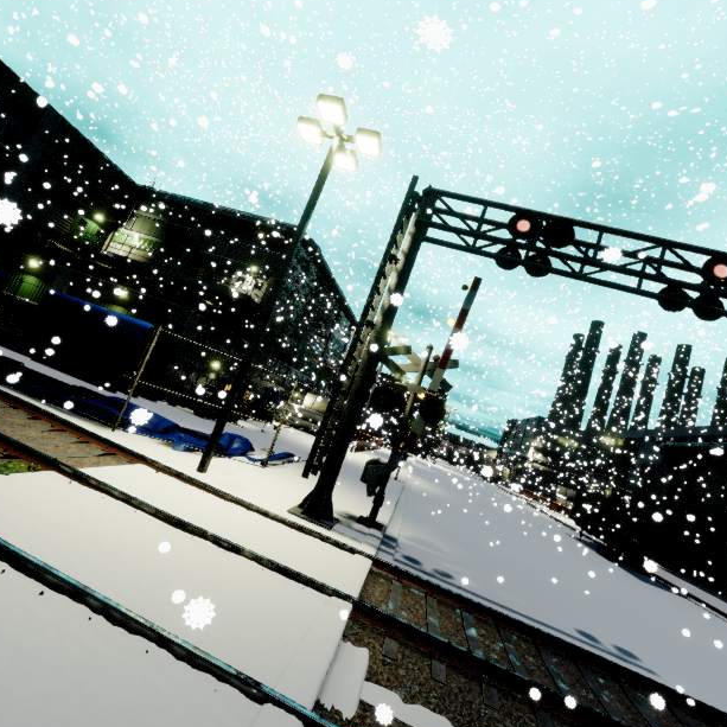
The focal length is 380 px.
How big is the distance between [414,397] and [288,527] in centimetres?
472

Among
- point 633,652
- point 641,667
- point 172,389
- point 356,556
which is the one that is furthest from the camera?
point 172,389

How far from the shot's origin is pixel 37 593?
351 centimetres

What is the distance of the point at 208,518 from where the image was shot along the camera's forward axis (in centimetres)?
665

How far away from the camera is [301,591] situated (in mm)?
5320

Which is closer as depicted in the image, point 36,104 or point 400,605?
point 400,605

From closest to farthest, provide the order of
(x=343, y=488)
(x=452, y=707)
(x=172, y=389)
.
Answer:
(x=452, y=707) → (x=343, y=488) → (x=172, y=389)

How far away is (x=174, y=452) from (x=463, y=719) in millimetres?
9430

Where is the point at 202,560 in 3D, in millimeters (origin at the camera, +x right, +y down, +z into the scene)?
(-2195, 2676, 5170)

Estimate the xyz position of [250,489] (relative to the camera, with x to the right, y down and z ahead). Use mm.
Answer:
(-2798, 3118, 9423)

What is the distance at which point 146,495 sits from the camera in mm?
6705

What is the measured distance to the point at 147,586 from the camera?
4.19 m

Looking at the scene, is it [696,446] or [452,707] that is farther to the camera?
[696,446]

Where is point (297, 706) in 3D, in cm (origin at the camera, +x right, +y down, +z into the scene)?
(-55, 285, 316)

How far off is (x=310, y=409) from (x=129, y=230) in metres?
21.8

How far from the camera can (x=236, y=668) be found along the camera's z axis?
11.4ft

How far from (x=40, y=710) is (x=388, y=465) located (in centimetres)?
800

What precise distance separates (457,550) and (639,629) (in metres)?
5.17

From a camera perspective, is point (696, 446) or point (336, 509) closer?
point (336, 509)

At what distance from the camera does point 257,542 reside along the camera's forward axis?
6.42m

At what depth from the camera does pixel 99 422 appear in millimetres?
10882

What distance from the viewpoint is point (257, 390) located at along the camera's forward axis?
28.3 metres

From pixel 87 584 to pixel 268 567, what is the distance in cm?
238
